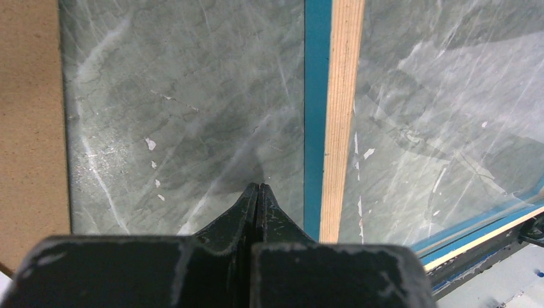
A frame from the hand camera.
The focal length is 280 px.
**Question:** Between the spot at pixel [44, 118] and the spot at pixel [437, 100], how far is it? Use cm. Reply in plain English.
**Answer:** The real-world distance between the spot at pixel [437, 100] and the spot at pixel [44, 118] is approximately 20.4 cm.

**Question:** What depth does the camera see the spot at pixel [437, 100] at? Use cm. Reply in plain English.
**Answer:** The depth of the spot at pixel [437, 100] is 17.6 cm.

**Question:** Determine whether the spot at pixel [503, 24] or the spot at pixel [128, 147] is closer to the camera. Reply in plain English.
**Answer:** Of the spot at pixel [503, 24] and the spot at pixel [128, 147], nearest the camera position is the spot at pixel [128, 147].

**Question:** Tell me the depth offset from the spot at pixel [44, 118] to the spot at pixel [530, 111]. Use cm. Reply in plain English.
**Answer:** Along the optical axis, the spot at pixel [530, 111] is offset behind the spot at pixel [44, 118] by 13.4 cm.

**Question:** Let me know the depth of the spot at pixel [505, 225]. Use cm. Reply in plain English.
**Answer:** From the lens, the spot at pixel [505, 225] is about 33.7 cm away.

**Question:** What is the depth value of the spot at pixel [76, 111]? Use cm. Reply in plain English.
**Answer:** The distance between the lens and the spot at pixel [76, 111] is 10.1 cm.

